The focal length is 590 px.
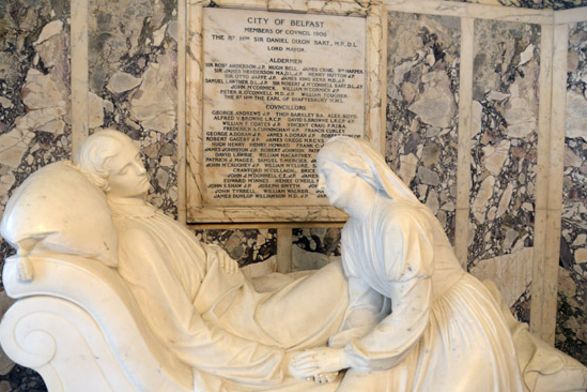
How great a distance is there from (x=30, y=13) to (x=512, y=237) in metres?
3.61

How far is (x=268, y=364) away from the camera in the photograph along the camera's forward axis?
2507 mm

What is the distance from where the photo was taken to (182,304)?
2.53m

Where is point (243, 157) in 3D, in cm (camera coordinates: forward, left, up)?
(393, 33, 25)

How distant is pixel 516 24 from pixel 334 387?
3116 millimetres

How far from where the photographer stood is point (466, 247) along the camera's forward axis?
14.3ft

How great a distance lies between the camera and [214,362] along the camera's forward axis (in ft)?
8.18

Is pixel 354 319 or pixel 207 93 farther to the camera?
pixel 207 93

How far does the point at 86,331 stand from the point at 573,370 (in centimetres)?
211

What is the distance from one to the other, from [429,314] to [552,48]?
285 cm

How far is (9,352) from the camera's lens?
224cm

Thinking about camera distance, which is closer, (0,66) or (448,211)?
(0,66)

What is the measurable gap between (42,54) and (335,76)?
6.16 ft

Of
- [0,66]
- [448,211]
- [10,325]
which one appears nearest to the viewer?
[10,325]

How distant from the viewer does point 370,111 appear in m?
4.09

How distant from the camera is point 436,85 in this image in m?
4.22

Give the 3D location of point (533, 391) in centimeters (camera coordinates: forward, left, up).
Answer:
(264, -106, -86)

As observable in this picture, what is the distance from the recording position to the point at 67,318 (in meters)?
2.26

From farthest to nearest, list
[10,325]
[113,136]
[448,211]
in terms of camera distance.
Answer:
[448,211]
[113,136]
[10,325]

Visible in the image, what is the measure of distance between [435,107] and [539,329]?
184 cm

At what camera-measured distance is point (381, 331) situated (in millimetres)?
2423

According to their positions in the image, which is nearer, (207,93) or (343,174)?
(343,174)

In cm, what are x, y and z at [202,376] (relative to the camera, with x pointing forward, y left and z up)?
(244, 37, -74)
